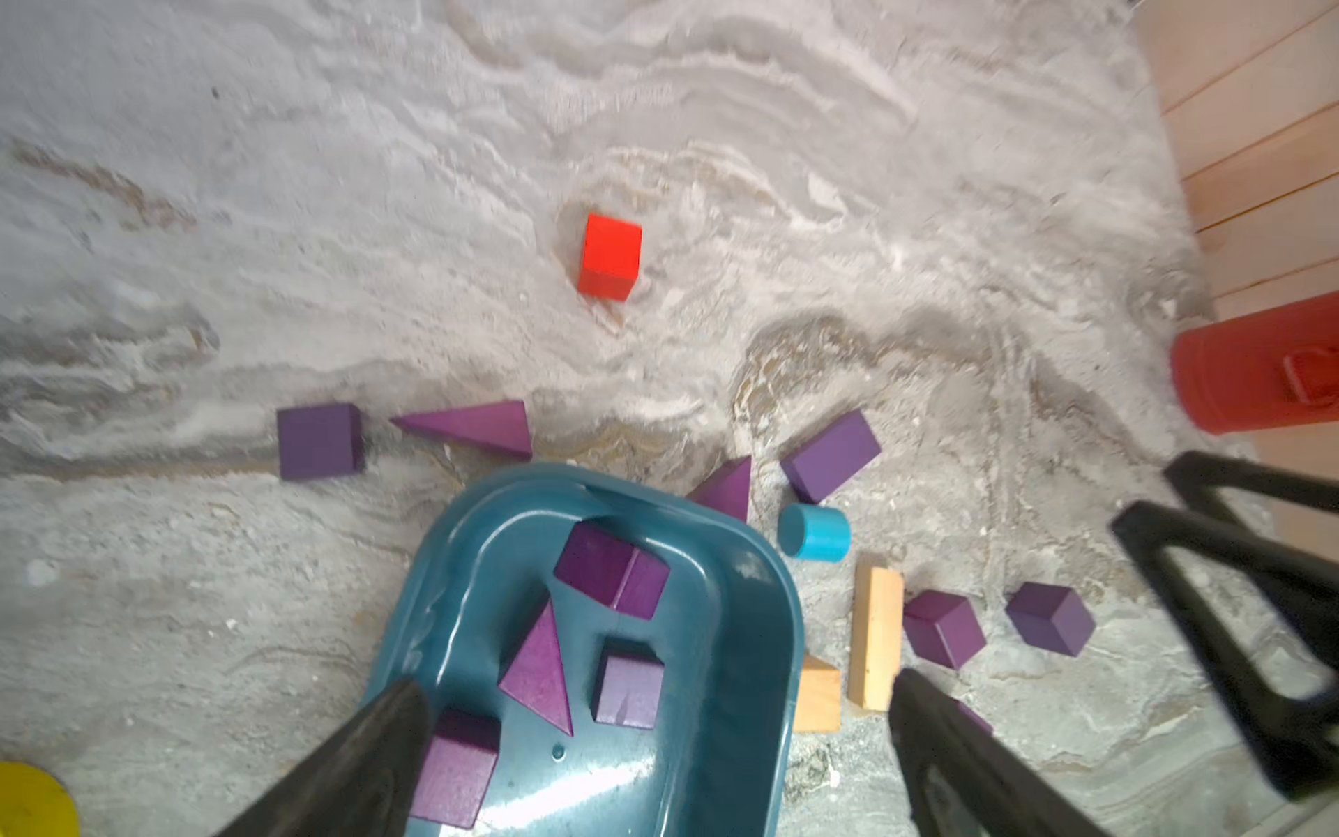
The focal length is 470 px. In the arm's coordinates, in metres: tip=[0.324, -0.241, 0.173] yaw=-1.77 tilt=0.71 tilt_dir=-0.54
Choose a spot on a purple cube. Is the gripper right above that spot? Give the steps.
Purple cube: pixel (1053, 620)
Spot straight below the gripper: (576, 595)
Error right in the image ≈ 0.294 m
Error up in the image ≈ -0.023 m
Image right, in the arm's axes = (cos(yaw), sin(yaw)) = (cos(-1.77), sin(-1.77)) = (-0.198, -0.980)
Image up, in the arm's axes = (-sin(yaw), cos(yaw)) = (0.980, -0.198)
Move = error right × image right + error up × image up = 0.294 × (-0.198, -0.980) + (-0.023) × (0.980, -0.198) = (-0.081, -0.284) m
New position = tip + move = (0.324, -0.241) + (-0.081, -0.284) = (0.243, -0.525) m
Distance to move = √((-0.081)² + (-0.284)²) = 0.295 m
Lined up (within 0.02 m)? 0.295 ≥ 0.02, so no
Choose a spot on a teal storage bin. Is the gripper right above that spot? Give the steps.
Teal storage bin: pixel (690, 777)
Spot straight below the gripper: (576, 595)
Error right in the image ≈ 0.061 m
Error up in the image ≈ -0.087 m
Image right, in the arm's axes = (cos(yaw), sin(yaw)) = (cos(-1.77), sin(-1.77)) = (-0.198, -0.980)
Image up, in the arm's axes = (-sin(yaw), cos(yaw)) = (0.980, -0.198)
Move = error right × image right + error up × image up = 0.061 × (-0.198, -0.980) + (-0.087) × (0.980, -0.198) = (-0.097, -0.043) m
New position = tip + move = (0.324, -0.241) + (-0.097, -0.043) = (0.227, -0.284) m
Distance to move = √((-0.097)² + (-0.043)²) = 0.106 m
Lined up (within 0.02 m)? 0.106 ≥ 0.02, so no
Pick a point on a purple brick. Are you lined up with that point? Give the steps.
Purple brick: pixel (839, 451)
Spot straight below the gripper: (576, 595)
Error right in the image ≈ 0.154 m
Error up in the image ≈ 0.072 m
Image right, in the arm's axes = (cos(yaw), sin(yaw)) = (cos(-1.77), sin(-1.77)) = (-0.198, -0.980)
Image up, in the arm's axes = (-sin(yaw), cos(yaw)) = (0.980, -0.198)
Move = error right × image right + error up × image up = 0.154 × (-0.198, -0.980) + 0.072 × (0.980, -0.198) = (0.040, -0.165) m
New position = tip + move = (0.324, -0.241) + (0.040, -0.165) = (0.364, -0.406) m
Distance to move = √(0.040² + (-0.165)²) = 0.170 m
Lined up (within 0.02 m)? 0.170 ≥ 0.02, so no
